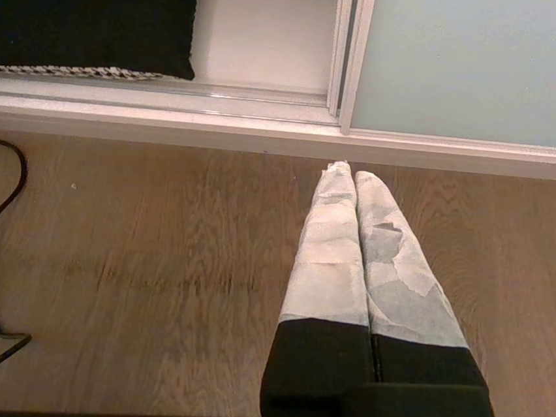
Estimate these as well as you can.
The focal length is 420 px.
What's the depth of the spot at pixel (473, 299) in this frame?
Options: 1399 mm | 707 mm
707 mm
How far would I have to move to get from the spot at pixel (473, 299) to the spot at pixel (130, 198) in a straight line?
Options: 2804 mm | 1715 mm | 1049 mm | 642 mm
642 mm
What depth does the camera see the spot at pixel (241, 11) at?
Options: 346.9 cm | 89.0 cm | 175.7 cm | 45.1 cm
89.0 cm
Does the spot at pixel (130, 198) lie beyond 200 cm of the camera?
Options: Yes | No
No
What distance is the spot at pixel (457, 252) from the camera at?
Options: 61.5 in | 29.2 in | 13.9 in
29.2 in
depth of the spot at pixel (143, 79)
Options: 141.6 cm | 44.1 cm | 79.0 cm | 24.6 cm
79.0 cm
